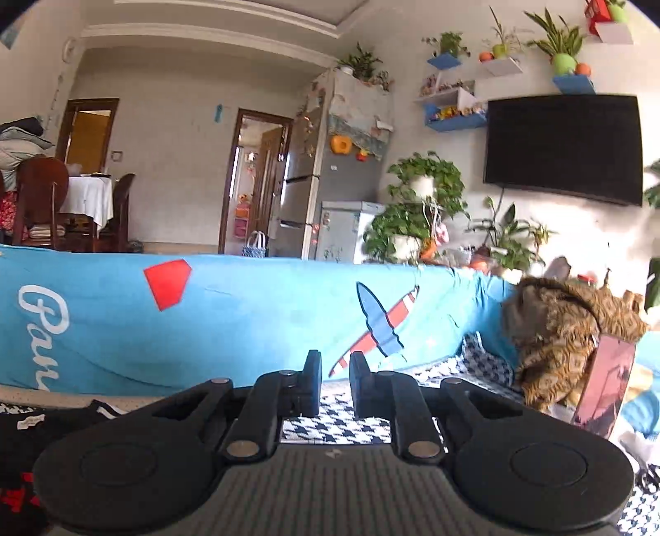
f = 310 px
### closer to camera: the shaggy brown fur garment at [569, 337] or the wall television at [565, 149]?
The shaggy brown fur garment.

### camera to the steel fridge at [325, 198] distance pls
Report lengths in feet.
7.2 ft.

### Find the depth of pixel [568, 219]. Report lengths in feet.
3.6 ft.

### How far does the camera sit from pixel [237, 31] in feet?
7.2 ft.

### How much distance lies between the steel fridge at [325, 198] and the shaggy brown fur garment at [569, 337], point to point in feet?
6.6 ft.

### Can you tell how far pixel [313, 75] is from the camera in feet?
10.2 ft.

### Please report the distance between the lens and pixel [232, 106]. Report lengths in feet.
11.5 ft.

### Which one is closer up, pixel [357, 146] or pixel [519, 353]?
Pixel [519, 353].

